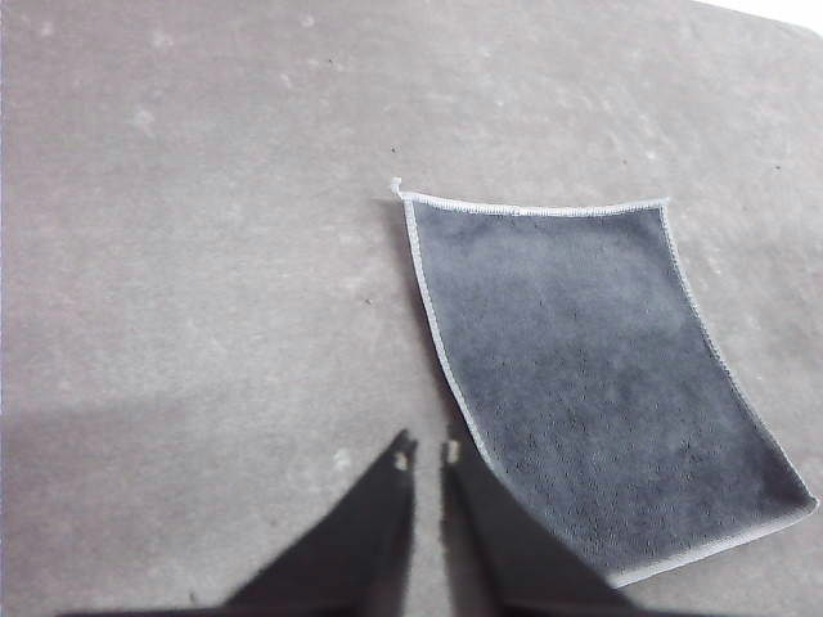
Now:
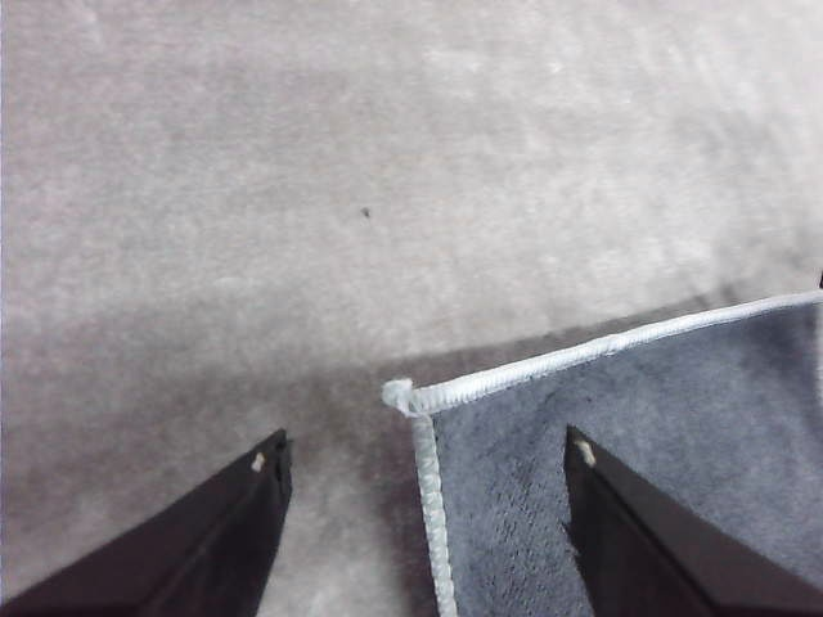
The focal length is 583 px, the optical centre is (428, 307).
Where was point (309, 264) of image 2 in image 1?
[368, 161]
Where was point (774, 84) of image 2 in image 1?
[670, 119]
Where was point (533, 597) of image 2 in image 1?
[464, 293]
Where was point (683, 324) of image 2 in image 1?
[566, 211]
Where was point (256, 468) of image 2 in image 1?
on the gripper
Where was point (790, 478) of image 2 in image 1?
[645, 299]
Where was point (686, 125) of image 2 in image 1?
[589, 133]
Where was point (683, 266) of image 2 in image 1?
[578, 195]
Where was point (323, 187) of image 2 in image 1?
[375, 137]
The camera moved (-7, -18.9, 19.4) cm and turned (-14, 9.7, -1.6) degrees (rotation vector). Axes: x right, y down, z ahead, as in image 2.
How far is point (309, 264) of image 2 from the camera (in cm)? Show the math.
In image 1: (368, 161)
Lens distortion: small
Corrected for the turn = (368, 161) rotated by (14, -9.7, 1.6) degrees = (260, -16)
Shift in y = -16 - 264 = -280 px
Pixels from centre = -16 - 307 = -323 px
Depth = (focal length · move down - pixels from centre · move ahead) / shift = (583 · (-18.9) - (-323) · 19.4) / (-280) = (-11018.7 - (-6266.2)) / (-280) = -4752.5 / (-280) = 17.0 cm
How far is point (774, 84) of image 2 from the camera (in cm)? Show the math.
In image 1: (670, 119)
Lens distortion: small
Corrected for the turn = (670, 119) rotated by (14, -9.7, 1.6) degrees = (588, -32)
Shift in x = 588 - 774 = -186 px
Pixels from centre = 588 - 428 = 160 px
Depth = (focal length · move right - pixels from centre · move ahead) / shift = (583 · (-7) - 160 · 19.4) / (-186) = (-4081 - 3104) / (-186) = -7185 / (-186) = 38.6 cm
